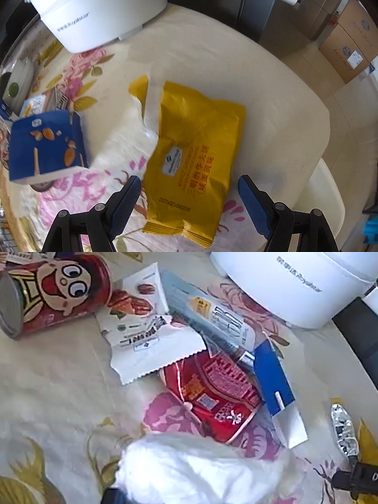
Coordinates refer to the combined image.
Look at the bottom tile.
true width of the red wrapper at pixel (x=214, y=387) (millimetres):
68
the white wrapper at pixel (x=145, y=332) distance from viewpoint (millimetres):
298
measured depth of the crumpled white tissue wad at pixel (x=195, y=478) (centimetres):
11
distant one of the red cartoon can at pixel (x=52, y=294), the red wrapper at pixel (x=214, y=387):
red wrapper
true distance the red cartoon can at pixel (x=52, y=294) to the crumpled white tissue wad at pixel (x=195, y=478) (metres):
0.20
